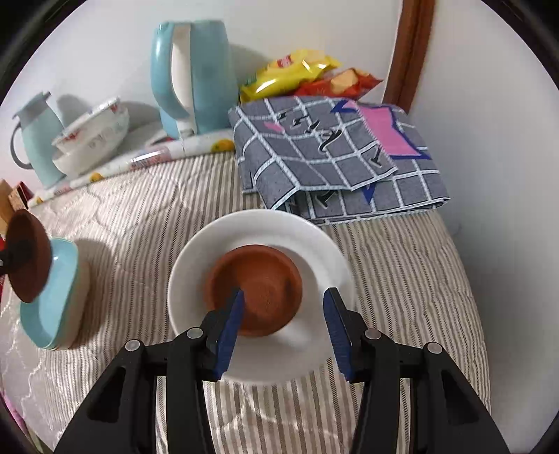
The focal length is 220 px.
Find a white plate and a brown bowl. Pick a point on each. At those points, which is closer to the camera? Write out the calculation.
White plate: pixel (284, 355), depth ≈ 12.5 cm
Brown bowl: pixel (262, 271), depth ≈ 16.0 cm
Depths: 12.5 < 16.0
Closer to the camera: white plate
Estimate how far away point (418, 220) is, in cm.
23.6
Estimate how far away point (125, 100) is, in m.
0.311
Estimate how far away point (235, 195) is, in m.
0.246
